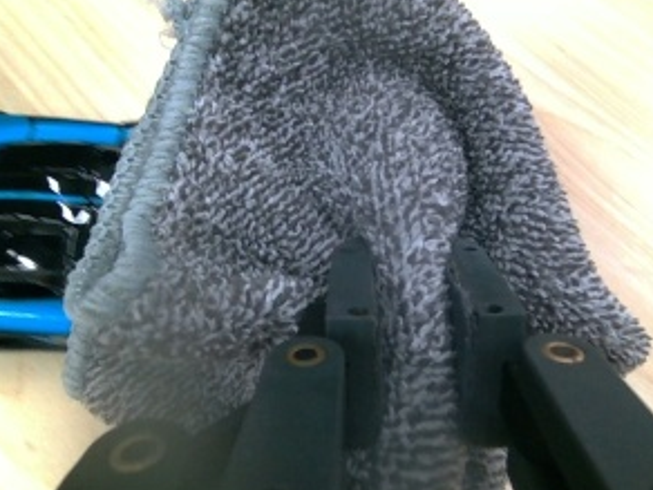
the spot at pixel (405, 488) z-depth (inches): 3
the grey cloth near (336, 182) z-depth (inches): 4
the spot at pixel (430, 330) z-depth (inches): 3
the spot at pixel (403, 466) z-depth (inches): 3
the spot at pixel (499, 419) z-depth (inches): 3
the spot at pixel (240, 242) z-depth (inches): 4
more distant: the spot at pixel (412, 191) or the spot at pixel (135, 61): spot at pixel (135, 61)
